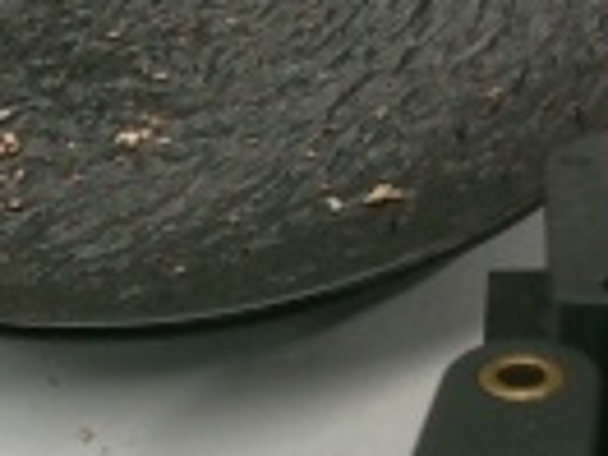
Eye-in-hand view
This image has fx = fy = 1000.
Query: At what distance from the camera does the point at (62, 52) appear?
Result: around 22.8 cm
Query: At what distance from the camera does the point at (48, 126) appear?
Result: around 21.3 cm
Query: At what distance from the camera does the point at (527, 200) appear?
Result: around 16.9 cm
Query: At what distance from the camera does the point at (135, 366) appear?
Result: around 18.7 cm
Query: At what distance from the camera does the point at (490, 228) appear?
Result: around 16.7 cm
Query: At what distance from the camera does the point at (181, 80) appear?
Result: around 21.9 cm
